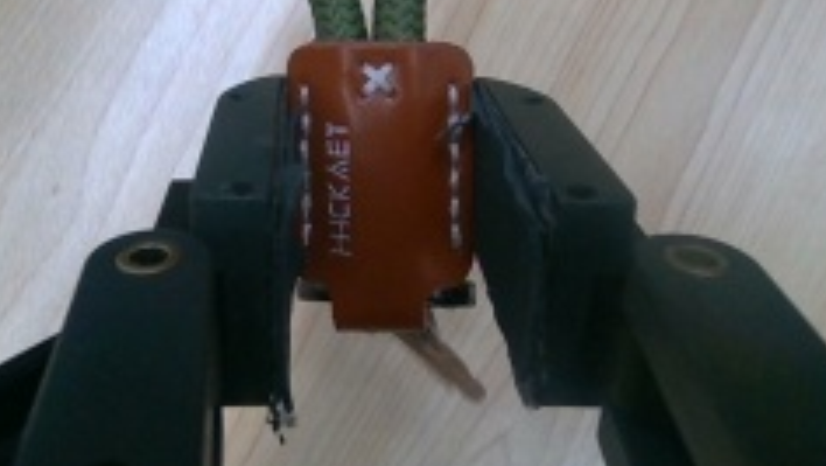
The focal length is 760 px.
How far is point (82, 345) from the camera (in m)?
0.064
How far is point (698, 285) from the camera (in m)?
0.072
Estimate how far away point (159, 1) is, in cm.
19.9
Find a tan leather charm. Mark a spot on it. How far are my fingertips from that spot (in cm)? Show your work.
Where the fingertips would meet: at (366, 121), depth ≈ 10.8 cm
Tan leather charm: at (379, 92), depth ≈ 9.6 cm
Ahead = object depth - fingertip depth = 9.6 - 10.8 = -1.2 cm
Right of the fingertips ≈ 0.1 cm
Down from the fingertips ≈ -0.3 cm
Straight-line distance = √(ahead² + right² + down²) = √((-1.2)² + 0.1² + (-0.3)²) = 1.2 cm
